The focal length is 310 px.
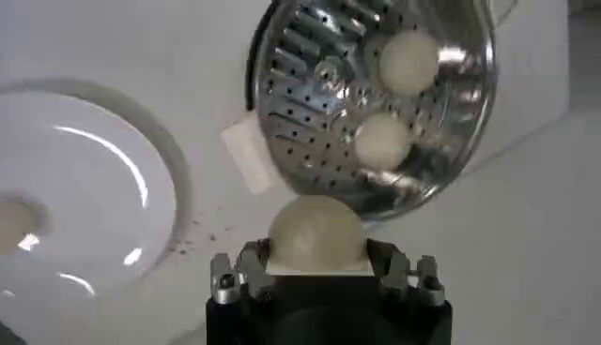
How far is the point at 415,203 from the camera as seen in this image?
0.40 m

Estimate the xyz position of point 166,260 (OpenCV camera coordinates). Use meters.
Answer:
(-0.238, 0.141, 0.534)

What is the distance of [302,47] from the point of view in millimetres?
371

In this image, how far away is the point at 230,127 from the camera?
328 mm

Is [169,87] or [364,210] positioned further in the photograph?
[169,87]

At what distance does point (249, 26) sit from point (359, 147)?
0.26m

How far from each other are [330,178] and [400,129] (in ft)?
0.37

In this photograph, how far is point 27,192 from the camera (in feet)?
1.44

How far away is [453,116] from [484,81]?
0.05 meters

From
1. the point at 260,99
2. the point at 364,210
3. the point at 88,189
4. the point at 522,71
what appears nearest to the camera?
the point at 260,99

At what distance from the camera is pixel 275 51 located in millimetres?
361

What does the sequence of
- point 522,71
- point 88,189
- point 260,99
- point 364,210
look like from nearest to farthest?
point 260,99, point 364,210, point 88,189, point 522,71

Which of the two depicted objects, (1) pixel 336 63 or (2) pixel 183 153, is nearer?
(1) pixel 336 63

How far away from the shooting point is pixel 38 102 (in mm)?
401

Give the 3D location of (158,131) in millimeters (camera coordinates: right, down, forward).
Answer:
(-224, -72, 475)

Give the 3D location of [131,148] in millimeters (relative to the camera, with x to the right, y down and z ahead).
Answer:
(-257, -45, 460)

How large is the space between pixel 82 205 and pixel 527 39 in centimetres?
91.0

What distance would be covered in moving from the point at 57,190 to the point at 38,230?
0.07m

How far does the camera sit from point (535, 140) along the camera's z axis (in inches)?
29.05

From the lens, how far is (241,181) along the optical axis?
54.2cm

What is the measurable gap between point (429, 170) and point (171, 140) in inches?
15.11

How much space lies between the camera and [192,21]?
17.79 inches

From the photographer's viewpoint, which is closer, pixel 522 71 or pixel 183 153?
pixel 183 153
